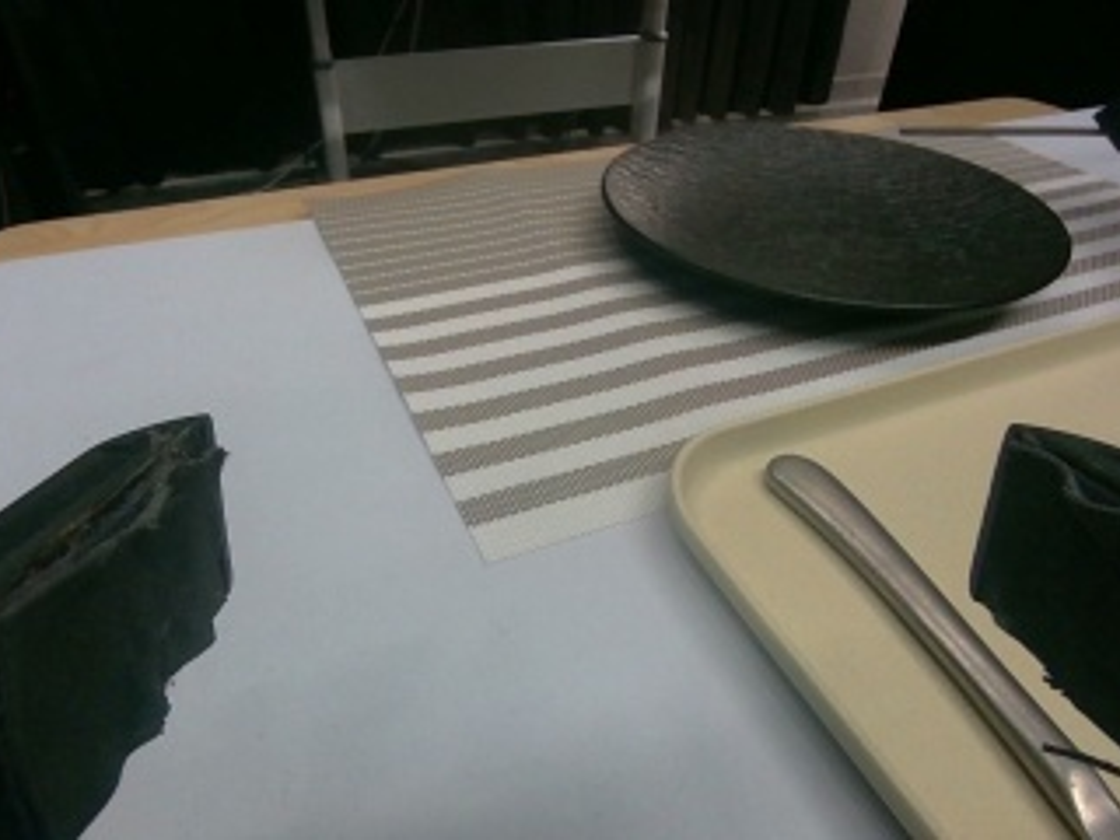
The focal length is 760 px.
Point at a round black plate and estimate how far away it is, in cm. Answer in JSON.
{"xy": [845, 218], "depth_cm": 37.6}
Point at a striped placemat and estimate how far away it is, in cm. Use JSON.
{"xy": [572, 358], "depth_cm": 28.9}
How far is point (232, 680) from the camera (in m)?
0.180
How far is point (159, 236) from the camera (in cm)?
40.5
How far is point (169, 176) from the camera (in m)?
1.962
